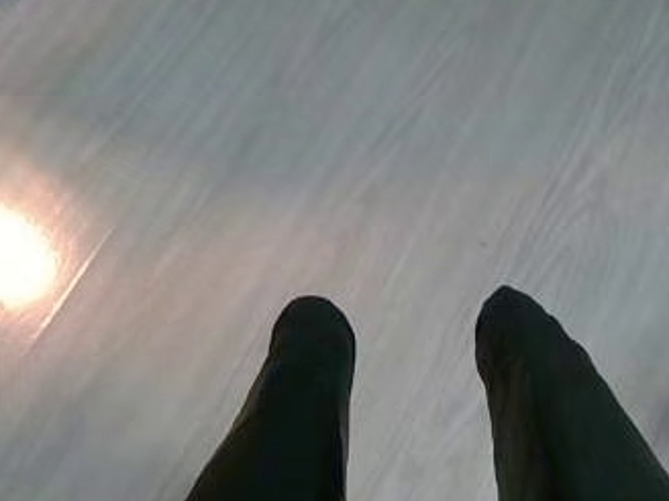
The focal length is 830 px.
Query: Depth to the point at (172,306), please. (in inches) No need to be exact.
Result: About 29 inches from the camera.
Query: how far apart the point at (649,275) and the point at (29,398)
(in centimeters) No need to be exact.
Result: About 53 centimeters, straight-line.
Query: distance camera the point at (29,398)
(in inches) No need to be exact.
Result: The point at (29,398) sits about 28 inches away.
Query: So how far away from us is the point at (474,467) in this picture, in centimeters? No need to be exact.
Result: It's 64 centimeters away.
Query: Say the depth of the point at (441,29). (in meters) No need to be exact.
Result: The depth is 0.78 meters.
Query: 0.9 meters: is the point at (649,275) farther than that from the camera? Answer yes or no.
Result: No
